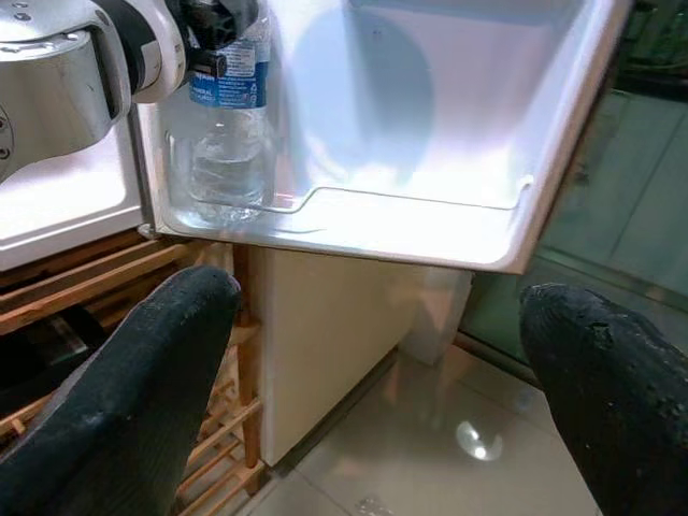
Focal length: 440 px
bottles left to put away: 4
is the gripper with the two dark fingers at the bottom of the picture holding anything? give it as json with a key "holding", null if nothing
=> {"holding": null}
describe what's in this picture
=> a robot's dark gripper fingers frame a view of an open white fridge door with a clear plastic bottle in it, another robot arm at the top left, a wooden rack below and a shiny tiled floor.
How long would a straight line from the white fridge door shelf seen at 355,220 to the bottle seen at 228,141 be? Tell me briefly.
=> Roughly 5.3 in.
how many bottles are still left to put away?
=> 4 bottles
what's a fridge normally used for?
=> keeping food and drinks cold
